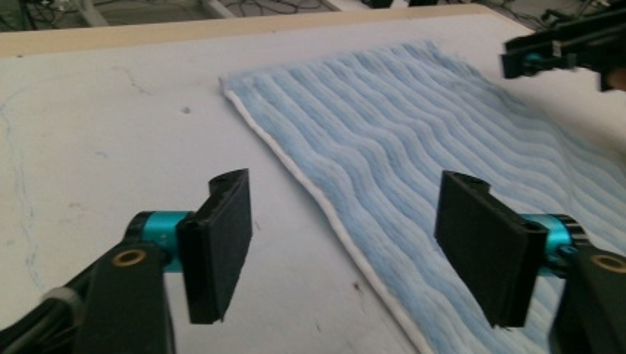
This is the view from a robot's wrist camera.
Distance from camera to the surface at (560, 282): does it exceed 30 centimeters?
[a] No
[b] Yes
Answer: a
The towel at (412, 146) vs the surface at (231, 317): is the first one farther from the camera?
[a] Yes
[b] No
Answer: a
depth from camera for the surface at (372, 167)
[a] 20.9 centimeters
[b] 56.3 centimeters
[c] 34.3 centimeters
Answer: a
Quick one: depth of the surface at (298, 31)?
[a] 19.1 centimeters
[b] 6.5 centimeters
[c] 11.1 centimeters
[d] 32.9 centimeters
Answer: d
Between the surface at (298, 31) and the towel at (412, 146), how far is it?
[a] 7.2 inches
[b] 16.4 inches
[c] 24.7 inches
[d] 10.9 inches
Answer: a
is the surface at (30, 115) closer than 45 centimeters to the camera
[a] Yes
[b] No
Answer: a
